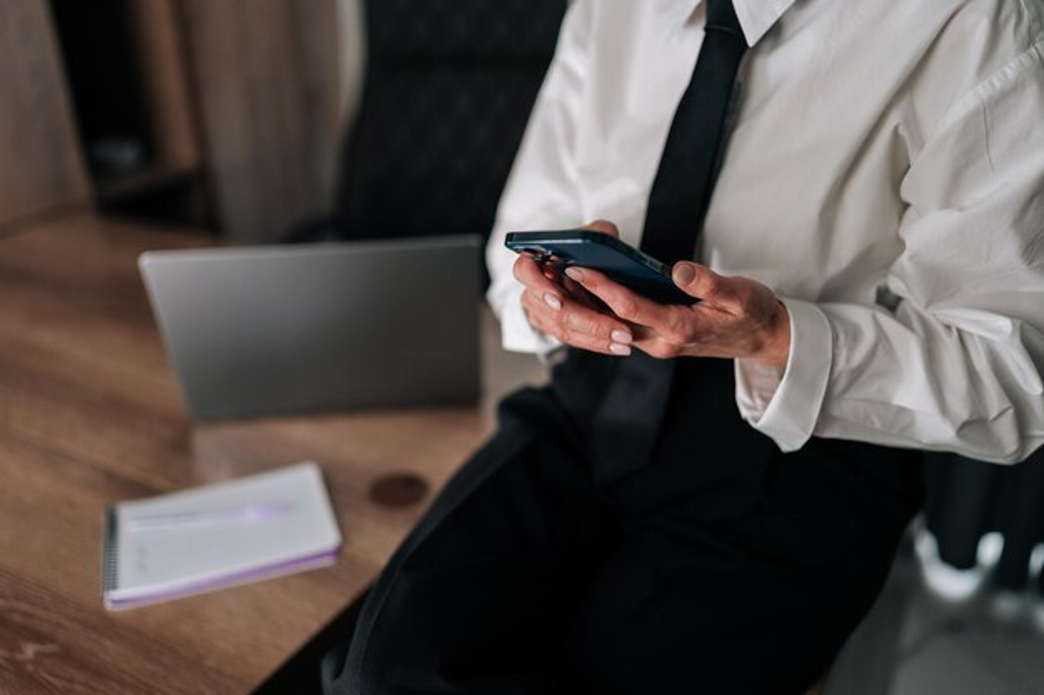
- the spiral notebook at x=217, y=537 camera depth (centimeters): 120.5
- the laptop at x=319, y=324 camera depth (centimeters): 131.5
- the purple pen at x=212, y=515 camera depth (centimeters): 122.8
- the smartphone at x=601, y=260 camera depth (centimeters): 98.2
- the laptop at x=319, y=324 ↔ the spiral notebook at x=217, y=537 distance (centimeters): 22.6
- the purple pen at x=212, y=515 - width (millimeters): 12
